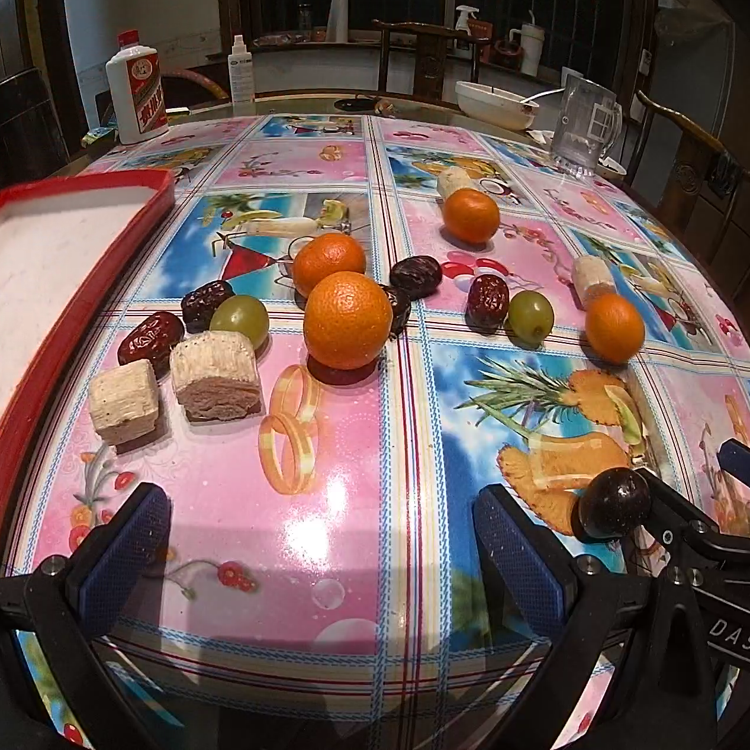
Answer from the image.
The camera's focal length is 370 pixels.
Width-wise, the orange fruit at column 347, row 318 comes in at 3.1 cm.
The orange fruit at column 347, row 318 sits 12.1 cm from the camera.
